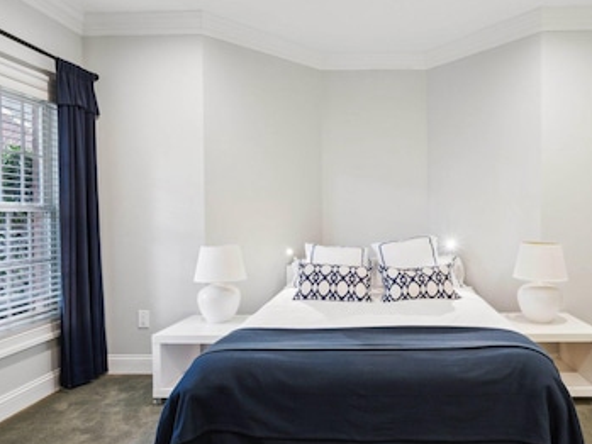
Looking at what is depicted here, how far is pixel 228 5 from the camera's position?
3268 mm

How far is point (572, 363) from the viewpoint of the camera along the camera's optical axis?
2684 millimetres

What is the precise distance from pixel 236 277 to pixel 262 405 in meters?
1.34

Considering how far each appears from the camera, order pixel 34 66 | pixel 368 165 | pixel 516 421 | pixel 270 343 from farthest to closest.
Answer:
1. pixel 368 165
2. pixel 34 66
3. pixel 270 343
4. pixel 516 421

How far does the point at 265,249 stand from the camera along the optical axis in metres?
3.71

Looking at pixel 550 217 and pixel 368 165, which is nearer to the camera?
pixel 550 217

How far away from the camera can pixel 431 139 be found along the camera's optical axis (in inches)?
151

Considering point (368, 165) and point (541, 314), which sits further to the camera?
point (368, 165)

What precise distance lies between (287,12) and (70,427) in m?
3.06

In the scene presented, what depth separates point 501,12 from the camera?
3012 millimetres

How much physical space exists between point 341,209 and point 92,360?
2.29 meters

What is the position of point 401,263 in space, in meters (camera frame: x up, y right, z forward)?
(-0.32, 0.82, 3.16)

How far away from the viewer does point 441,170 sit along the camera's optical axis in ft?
12.3

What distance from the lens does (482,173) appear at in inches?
133

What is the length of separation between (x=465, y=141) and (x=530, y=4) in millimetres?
1126

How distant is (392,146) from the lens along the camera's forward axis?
3955 millimetres

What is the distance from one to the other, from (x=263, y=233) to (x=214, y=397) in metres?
1.99

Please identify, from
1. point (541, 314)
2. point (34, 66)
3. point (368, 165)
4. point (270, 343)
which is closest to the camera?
point (270, 343)

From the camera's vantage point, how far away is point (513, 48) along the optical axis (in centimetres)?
314

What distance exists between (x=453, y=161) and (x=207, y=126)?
2068 millimetres

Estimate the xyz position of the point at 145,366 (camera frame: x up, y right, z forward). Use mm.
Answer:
(-1113, -1101, 3528)

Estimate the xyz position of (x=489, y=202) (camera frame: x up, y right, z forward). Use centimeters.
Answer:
(16, 162, 333)

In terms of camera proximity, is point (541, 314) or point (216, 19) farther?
point (216, 19)
